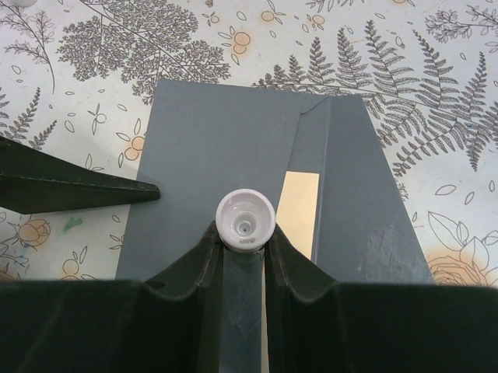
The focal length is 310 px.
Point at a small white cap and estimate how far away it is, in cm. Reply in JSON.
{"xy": [246, 219], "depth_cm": 10.1}
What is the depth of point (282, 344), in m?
0.080
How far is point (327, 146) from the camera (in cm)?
18.1
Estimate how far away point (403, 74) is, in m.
0.190
